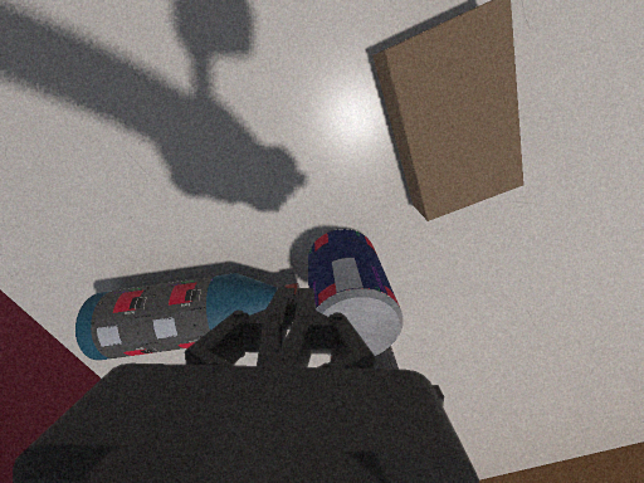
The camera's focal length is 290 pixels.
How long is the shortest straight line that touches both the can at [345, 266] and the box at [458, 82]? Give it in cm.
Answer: 5.6
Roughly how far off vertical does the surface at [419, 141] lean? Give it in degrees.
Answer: 90
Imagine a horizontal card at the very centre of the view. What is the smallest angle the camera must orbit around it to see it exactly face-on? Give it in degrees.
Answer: 28
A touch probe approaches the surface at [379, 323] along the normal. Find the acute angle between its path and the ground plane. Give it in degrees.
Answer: 90
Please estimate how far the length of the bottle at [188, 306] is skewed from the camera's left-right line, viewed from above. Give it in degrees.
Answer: 8
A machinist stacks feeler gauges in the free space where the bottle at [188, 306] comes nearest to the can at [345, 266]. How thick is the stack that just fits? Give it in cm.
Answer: 1.3
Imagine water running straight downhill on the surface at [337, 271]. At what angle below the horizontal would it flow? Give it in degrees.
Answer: 90
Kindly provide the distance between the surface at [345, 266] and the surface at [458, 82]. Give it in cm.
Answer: 16.0
